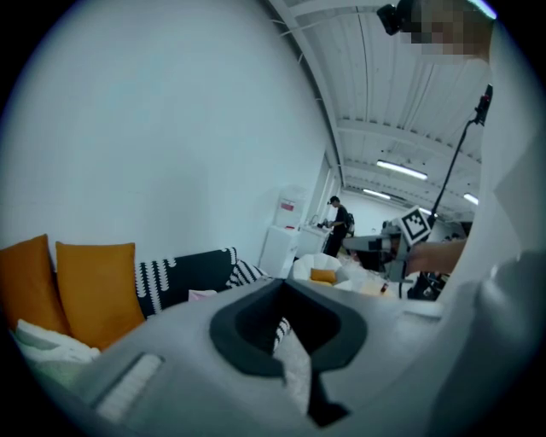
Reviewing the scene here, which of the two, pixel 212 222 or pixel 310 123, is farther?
pixel 310 123

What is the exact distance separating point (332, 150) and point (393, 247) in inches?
131.94

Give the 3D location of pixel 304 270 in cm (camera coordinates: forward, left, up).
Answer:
(178.4, -40.0, -77.6)

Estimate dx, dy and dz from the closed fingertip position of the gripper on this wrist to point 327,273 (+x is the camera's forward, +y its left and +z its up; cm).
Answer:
(168.3, -75.6, -79.0)

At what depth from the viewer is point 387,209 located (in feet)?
14.138

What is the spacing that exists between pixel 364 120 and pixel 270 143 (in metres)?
2.020

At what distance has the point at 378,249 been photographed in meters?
0.234

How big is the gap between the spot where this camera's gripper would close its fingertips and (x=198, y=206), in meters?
0.847

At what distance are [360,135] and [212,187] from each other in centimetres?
300.6

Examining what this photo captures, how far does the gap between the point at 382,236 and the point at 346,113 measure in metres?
2.609

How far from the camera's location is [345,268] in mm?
1760

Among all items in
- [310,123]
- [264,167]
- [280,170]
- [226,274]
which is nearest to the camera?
[226,274]

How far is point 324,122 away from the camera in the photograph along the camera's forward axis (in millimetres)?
2006

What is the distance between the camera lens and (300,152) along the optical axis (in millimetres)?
1635

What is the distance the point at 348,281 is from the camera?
1575mm

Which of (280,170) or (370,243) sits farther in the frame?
(280,170)

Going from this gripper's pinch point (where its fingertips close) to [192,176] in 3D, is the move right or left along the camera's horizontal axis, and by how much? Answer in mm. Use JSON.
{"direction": "left", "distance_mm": 516}

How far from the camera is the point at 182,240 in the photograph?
72.2 cm

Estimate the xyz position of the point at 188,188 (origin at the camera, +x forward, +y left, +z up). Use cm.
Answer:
(67.9, 53.0, 18.1)

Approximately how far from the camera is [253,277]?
3.117 feet

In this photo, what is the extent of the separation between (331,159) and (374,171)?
1.370 metres

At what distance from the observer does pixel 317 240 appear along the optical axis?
235.4cm

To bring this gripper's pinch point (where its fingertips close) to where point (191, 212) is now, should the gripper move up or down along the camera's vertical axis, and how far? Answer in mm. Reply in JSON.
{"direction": "up", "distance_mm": 86}

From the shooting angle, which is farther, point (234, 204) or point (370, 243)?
point (234, 204)

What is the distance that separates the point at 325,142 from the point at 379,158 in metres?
1.678

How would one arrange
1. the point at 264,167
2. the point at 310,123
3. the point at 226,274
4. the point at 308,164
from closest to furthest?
the point at 226,274
the point at 264,167
the point at 310,123
the point at 308,164

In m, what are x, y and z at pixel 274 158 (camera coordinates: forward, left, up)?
(1.240, 0.025, 0.610)
